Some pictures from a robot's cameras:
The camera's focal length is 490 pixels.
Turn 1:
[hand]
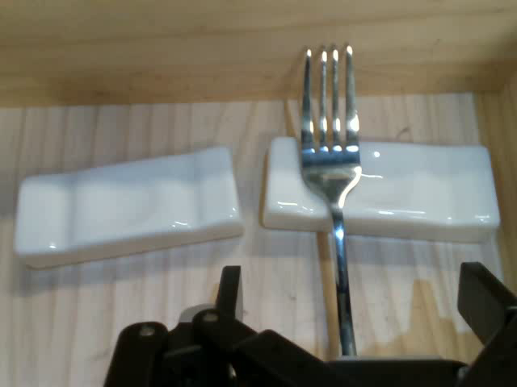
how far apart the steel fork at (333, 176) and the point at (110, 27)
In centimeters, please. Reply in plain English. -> The 3D distance between the steel fork at (333, 176) and the point at (110, 27) comes to 11.6 centimeters.
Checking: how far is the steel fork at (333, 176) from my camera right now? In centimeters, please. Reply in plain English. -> From where the picture was taken, the steel fork at (333, 176) is about 22.3 centimeters away.
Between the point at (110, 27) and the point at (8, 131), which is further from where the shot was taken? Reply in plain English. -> Of the point at (8, 131) and the point at (110, 27), the camera is farther from the point at (8, 131).
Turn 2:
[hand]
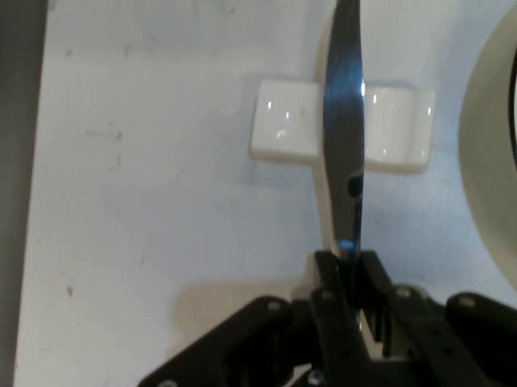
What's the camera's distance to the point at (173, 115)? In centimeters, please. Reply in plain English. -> The camera sees the point at (173, 115) at a depth of 23.7 centimeters.
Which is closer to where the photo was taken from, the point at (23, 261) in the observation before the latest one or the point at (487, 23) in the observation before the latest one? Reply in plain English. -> Of the point at (487, 23) in the observation before the latest one and the point at (23, 261) in the observation before the latest one, the one nearer the lens is the point at (487, 23) in the observation before the latest one.
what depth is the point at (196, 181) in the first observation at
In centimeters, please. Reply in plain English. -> The camera is separated from the point at (196, 181) in the first observation by 23.2 centimeters.
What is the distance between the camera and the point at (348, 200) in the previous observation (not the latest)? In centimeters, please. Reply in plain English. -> The point at (348, 200) in the previous observation (not the latest) lies at roughly 22.4 centimeters from the camera.
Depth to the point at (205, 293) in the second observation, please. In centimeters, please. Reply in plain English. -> The point at (205, 293) in the second observation is at a depth of 22.6 centimeters.
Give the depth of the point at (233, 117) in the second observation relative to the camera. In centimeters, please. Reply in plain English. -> The point at (233, 117) in the second observation sits 23.1 centimeters from the camera.
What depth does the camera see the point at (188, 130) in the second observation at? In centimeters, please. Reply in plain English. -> Seen from the camera, the point at (188, 130) in the second observation lies at a depth of 23.5 centimeters.
